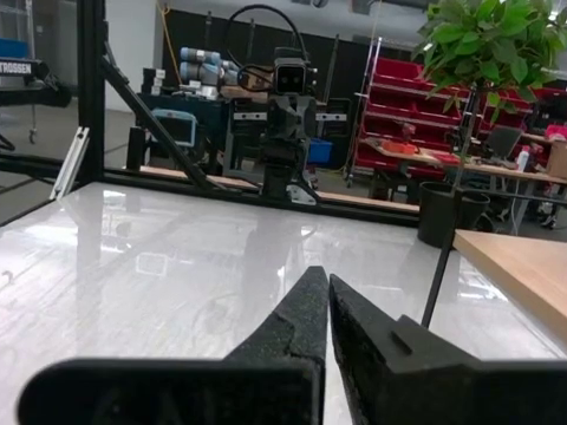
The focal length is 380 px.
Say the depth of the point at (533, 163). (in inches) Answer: The camera is 134.9 in from the point at (533, 163).
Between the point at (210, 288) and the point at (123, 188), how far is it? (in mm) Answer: That's roughly 400 mm.
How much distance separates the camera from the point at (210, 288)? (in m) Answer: It's roughly 0.446 m from the lens.
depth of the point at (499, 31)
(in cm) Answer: Around 51.2 cm.
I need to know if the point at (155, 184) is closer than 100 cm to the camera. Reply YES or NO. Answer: YES
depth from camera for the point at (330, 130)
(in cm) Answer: Somewhere near 61.6 cm.
